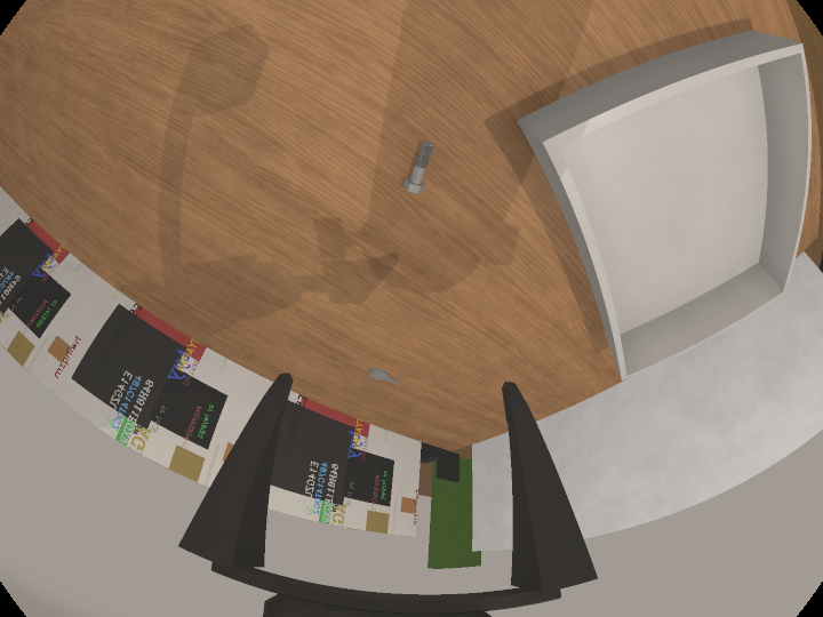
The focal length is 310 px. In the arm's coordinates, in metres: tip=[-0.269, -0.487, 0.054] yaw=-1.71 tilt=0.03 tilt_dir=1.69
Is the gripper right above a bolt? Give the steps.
Bolt: pixel (418, 169)
Spot straight below the gripper: (413, 224)
Error right in the image ≈ 0.004 m
Error up in the image ≈ 0.049 m
Image right, in the arm's axes = (cos(yaw), sin(yaw)) = (cos(-1.71), sin(-1.71)) = (-0.139, -0.990)
Image up, in the arm's axes = (-sin(yaw), cos(yaw)) = (0.990, -0.139)
Move = error right * image right + error up * image up = 0.004 * (-0.139, -0.990) + 0.049 * (0.990, -0.139) = (0.048, -0.011) m
Goal = tip + move = (-0.269, -0.487) + (0.048, -0.011) = (-0.221, -0.498) m
Distance to move = sqrt(0.048^2 + (-0.011)^2) = 0.049 m
Lined up (within 0.02 m)? 0.049 >= 0.02, so no
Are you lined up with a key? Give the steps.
Key: pixel (381, 375)
Spot straight below the gripper: (413, 224)
Error right in the image ≈ -0.041 m
Error up in the image ≈ -0.217 m
Image right, in the arm's axes = (cos(yaw), sin(yaw)) = (cos(-1.71), sin(-1.71)) = (-0.139, -0.990)
Image up, in the arm's axes = (-sin(yaw), cos(yaw)) = (0.990, -0.139)
Move = error right * image right + error up * image up = -0.041 * (-0.139, -0.990) + (-0.217) * (0.990, -0.139) = (-0.209, 0.071) m
Goal = tip + move = (-0.269, -0.487) + (-0.209, 0.071) = (-0.478, -0.416) m
Distance to move = sqrt((-0.209)^2 + 0.071^2) = 0.221 m
Lined up (within 0.02 m)? 0.221 >= 0.02, so no
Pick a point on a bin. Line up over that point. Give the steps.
Bin: pixel (684, 189)
Spot straight below the gripper: (413, 224)
Error right in the image ≈ 0.231 m
Error up in the image ≈ 0.069 m
Image right, in the arm's axes = (cos(yaw), sin(yaw)) = (cos(-1.71), sin(-1.71)) = (-0.139, -0.990)
Image up, in the arm's axes = (-sin(yaw), cos(yaw)) = (0.990, -0.139)
Move = error right * image right + error up * image up = 0.231 * (-0.139, -0.990) + 0.069 * (0.990, -0.139) = (0.036, -0.238) m
Goal = tip + move = (-0.269, -0.487) + (0.036, -0.238) = (-0.233, -0.725) m
Distance to move = sqrt(0.036^2 + (-0.238)^2) = 0.241 m
Lined up before the move (within 0.02 m)? 0.241 >= 0.02, so no
